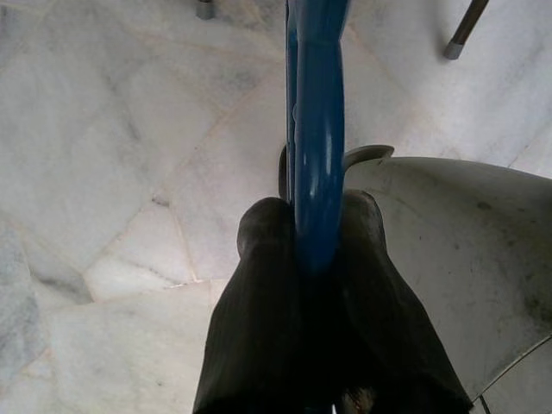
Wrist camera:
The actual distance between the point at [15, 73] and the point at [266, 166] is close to 42.8 centimetres.
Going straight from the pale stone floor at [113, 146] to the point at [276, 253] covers 58.5 centimetres.
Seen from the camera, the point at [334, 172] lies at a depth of 6.2 centimetres.
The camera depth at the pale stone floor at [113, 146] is 57.2 centimetres.
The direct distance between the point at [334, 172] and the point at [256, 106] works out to 51.9 centimetres.
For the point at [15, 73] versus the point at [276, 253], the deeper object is the point at [15, 73].
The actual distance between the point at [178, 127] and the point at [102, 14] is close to 20.6 centimetres.
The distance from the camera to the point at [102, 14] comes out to 53.6 centimetres.
